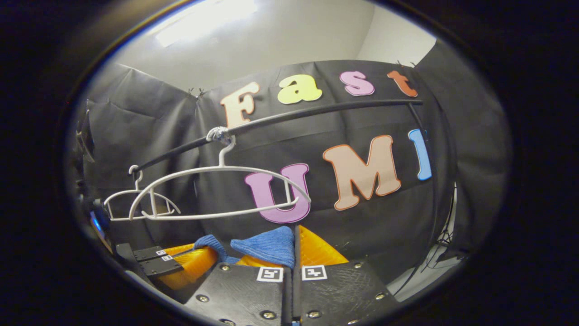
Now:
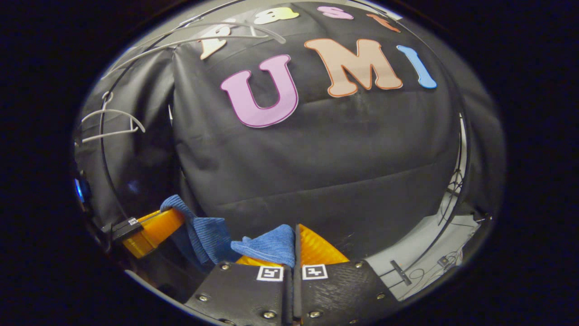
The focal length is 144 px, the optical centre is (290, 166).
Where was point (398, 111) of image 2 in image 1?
[389, 211]
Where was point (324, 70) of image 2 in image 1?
[334, 185]
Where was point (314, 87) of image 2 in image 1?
[324, 198]
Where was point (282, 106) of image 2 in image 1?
[296, 211]
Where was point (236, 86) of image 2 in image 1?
[259, 185]
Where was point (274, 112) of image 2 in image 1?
[289, 214]
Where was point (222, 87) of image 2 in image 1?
[246, 181]
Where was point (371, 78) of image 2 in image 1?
[373, 187]
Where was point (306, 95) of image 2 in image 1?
[317, 205]
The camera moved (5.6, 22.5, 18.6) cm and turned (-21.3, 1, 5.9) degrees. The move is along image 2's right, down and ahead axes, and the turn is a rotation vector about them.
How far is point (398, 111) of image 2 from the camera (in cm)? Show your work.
Match in image 1: (389, 211)
Lens distortion: too large to triangulate
Depth by eye ≈ 41.2 cm
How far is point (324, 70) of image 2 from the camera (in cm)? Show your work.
Match in image 1: (334, 185)
Lens distortion: too large to triangulate
Depth by eye ≈ 40.2 cm
